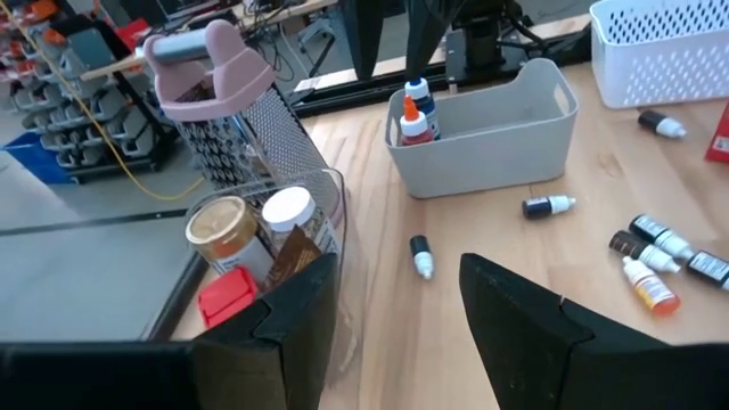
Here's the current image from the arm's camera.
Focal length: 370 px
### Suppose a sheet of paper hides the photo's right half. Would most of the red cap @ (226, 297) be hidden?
no

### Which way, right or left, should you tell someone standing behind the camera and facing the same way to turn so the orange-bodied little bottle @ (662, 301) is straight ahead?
right

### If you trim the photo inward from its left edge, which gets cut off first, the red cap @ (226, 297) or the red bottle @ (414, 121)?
the red cap

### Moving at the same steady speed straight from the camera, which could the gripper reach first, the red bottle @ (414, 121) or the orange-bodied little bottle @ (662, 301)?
the orange-bodied little bottle

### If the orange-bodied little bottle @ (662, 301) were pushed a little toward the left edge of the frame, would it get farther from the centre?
no

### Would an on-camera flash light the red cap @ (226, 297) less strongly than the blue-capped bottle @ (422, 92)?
no

